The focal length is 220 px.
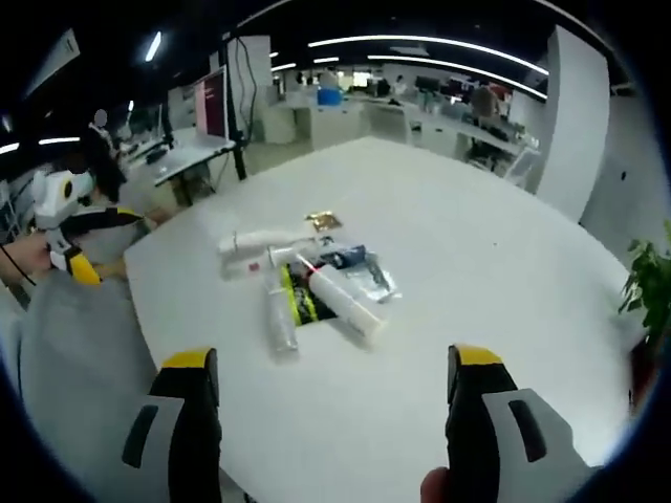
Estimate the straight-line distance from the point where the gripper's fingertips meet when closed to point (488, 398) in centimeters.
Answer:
8.8

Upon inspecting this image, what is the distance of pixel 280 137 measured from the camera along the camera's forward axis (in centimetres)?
337.4

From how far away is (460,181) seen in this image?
2.152ft

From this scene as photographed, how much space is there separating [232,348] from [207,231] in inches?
12.16

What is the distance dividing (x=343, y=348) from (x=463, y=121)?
439.1cm

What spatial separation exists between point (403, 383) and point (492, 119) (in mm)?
4230

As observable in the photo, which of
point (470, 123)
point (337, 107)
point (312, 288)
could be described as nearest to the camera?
point (312, 288)

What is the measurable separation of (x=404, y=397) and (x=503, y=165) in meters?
3.342

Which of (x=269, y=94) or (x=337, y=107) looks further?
(x=269, y=94)

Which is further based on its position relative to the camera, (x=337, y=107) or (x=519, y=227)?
(x=337, y=107)

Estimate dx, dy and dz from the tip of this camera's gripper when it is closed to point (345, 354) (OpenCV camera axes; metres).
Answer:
(0.006, 0.070, 0.126)

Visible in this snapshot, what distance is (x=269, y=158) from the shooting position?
2954 millimetres

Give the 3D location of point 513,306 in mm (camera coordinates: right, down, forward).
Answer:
(315, 93, 283)

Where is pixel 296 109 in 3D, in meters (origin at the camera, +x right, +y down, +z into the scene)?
(-0.582, -2.355, 3.070)

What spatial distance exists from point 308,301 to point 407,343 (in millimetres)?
149

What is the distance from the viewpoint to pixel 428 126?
1.838 m

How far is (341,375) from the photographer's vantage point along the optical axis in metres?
0.233

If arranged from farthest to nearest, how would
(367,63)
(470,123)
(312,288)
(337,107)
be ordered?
1. (367,63)
2. (470,123)
3. (337,107)
4. (312,288)

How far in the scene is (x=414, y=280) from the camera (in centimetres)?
34.0

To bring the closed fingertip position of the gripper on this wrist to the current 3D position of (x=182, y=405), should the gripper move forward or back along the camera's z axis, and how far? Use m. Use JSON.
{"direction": "back", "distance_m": 0.075}

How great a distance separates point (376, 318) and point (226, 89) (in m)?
0.682

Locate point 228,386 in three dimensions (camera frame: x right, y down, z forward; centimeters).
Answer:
(-12.7, 16.3, 21.5)

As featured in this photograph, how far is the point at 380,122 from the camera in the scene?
171.7 centimetres

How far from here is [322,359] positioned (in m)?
0.249

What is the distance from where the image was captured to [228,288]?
0.331 meters

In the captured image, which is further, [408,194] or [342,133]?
[342,133]

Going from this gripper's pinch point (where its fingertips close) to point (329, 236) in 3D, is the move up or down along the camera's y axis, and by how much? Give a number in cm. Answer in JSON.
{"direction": "up", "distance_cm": 8.7}
